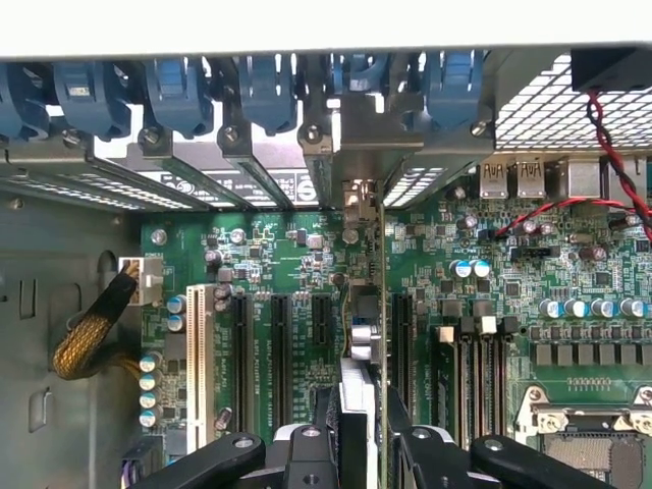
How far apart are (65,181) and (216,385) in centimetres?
12.6

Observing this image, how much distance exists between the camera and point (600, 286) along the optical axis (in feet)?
0.670

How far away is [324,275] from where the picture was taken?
209 millimetres

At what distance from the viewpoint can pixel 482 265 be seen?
0.198m

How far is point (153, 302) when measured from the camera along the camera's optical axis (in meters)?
0.200

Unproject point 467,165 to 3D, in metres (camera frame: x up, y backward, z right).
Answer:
(0.024, -0.112, 0.040)

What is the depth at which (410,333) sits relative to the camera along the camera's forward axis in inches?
8.00

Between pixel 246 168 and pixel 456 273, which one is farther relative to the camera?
pixel 456 273

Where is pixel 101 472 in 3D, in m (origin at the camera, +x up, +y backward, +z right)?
(-0.104, -0.185, -0.104)

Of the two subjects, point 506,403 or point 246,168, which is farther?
point 506,403

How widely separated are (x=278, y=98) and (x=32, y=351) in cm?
13.5

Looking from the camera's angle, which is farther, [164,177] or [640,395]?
[640,395]

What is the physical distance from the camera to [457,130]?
9.8cm

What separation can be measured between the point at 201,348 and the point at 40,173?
11.2 cm

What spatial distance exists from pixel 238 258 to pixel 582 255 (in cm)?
17.6

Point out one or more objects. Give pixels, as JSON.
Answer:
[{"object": "upright gpu", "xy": [365, 305]}]

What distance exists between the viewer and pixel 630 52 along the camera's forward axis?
6.5cm

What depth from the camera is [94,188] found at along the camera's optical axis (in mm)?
139
